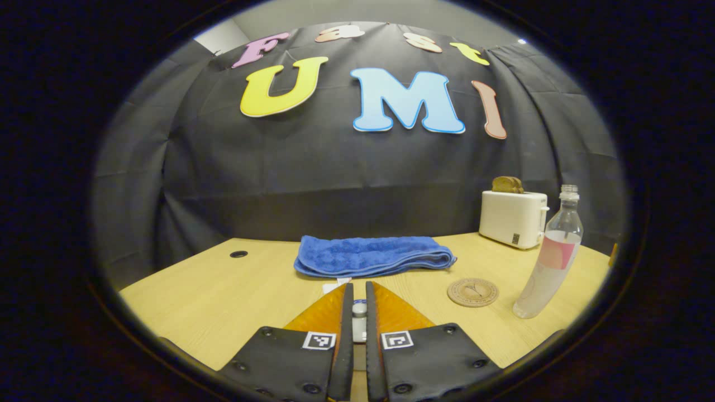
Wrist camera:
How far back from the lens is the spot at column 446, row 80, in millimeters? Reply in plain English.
The spot at column 446, row 80 has a depth from the camera of 470 mm.
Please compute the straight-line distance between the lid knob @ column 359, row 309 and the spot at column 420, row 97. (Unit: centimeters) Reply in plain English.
The straight-line distance between the lid knob @ column 359, row 309 and the spot at column 420, row 97 is 67.0 cm.
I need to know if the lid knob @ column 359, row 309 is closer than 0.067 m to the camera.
no
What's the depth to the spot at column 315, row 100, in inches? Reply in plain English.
The range from the camera to the spot at column 315, row 100 is 19.9 in.
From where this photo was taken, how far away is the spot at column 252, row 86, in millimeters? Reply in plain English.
The spot at column 252, row 86 has a depth from the camera of 478 mm.
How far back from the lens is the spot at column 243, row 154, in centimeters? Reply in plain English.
The z-distance from the camera to the spot at column 243, row 154 is 51.0 cm.
